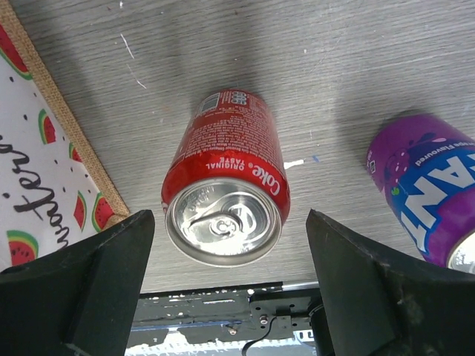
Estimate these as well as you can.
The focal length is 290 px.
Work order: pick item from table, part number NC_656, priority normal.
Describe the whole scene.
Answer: A red drinks can lies on a grey, wood-grained surface between two dark gripper fingers. A purple and blue can with large white letters is partly in view on the right, and an item with a watermelon pattern and some dark handwriting is on the left. Part of a black mechanism with wires shows along the bottom edge.
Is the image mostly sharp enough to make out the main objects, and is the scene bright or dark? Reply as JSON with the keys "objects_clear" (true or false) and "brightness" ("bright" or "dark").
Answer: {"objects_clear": true, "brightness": "bright"}
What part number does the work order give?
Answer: The work order gives part number NC_656.
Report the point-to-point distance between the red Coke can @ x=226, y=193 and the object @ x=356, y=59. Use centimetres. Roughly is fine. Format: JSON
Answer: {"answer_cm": 15}
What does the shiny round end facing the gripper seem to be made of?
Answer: Silvery metal
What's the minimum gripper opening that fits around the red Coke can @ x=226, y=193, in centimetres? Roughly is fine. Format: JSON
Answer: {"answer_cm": 6}
